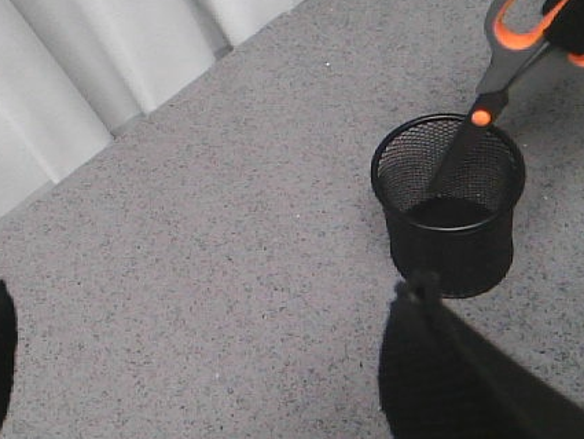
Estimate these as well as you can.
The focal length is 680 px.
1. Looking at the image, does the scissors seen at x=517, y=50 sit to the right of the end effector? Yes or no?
Yes.
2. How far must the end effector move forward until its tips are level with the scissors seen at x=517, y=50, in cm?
24.5 cm.
